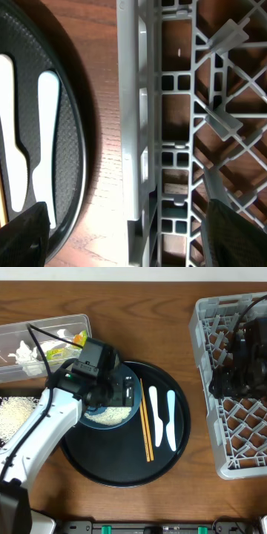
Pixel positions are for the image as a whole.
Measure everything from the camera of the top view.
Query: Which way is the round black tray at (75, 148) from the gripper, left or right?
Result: left
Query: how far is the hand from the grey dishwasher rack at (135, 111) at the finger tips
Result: 5.5 cm
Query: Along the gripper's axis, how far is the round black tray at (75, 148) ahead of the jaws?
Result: 14.2 cm
